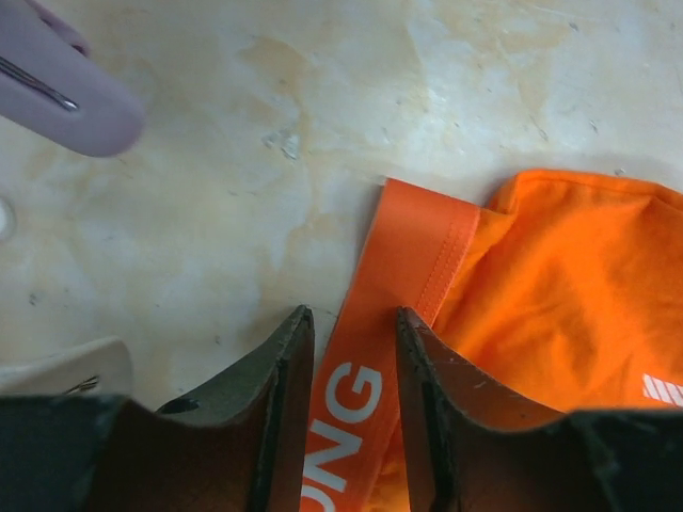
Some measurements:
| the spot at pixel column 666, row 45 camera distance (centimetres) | 14.9 |
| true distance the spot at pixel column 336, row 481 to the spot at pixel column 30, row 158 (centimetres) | 14.0 |
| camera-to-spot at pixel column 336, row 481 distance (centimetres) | 14.5 |
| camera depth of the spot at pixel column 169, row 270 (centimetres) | 15.1 |
